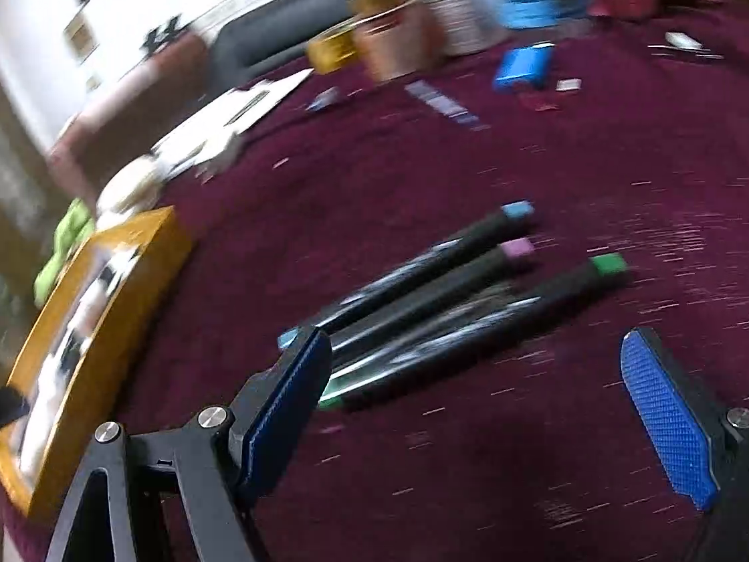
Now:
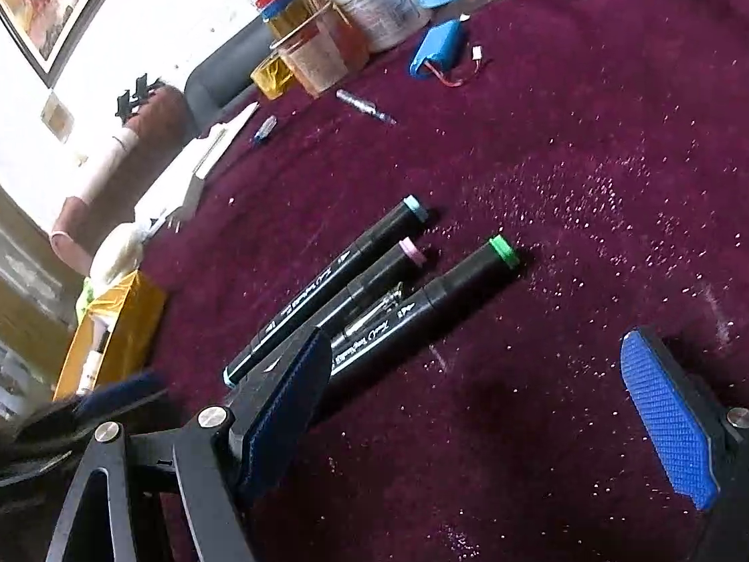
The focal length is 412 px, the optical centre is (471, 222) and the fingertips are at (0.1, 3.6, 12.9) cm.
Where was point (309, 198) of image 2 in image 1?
[382, 179]
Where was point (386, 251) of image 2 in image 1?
[488, 249]
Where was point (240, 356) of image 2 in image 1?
[305, 323]
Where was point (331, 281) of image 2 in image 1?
[429, 265]
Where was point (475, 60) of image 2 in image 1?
[563, 90]
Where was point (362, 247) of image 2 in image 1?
[464, 240]
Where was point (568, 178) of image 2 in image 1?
[656, 217]
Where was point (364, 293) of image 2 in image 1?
[468, 283]
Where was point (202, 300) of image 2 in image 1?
[242, 257]
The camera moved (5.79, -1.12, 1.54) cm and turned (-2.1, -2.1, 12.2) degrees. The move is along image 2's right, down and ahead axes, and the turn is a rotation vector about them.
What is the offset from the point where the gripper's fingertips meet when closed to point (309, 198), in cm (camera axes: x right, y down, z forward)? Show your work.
Match in image 1: (382, 179)
Lens distortion: too large to triangulate
Depth ≈ 28.9 cm
Right of the camera ≈ -12.0 cm
Down from the camera ≈ -1.8 cm
Offset = (right, down, depth) - fingertips = (-12.0, -1.8, 28.9) - (0.1, 3.6, 12.9) = (-12.1, -5.4, 16.0) cm
Between the fingers? no
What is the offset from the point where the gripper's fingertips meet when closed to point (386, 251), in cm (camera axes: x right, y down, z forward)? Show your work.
Match in image 1: (488, 249)
Lens distortion: small
Without the rotation = (488, 249) rotated by (2.1, 2.1, -12.2) degrees = (507, 228)
Shift in x = 507 - 386 = 121 px
Pixels from centre = 507 - 471 = 36 px
Depth = (focal length · move right - pixels from centre · move ahead) / shift = (412 · 5.79 - 36 · 1.54) / 121 = (2385.48 - 55.44) / 121 = 2330.04 / 121 = 19.3 cm
Right of the camera = (x - centre x) · depth / focal length = (386 - 471) · 19.3 / 412 = -4.0 cm
Down from the camera = (y - centre y) · depth / focal length = (251 - 222) · 19.3 / 412 = 1.4 cm
Offset = (right, down, depth) - fingertips = (-4.0, 1.4, 19.3) - (0.1, 3.6, 12.9) = (-4.1, -2.2, 6.4) cm
Between the fingers? no
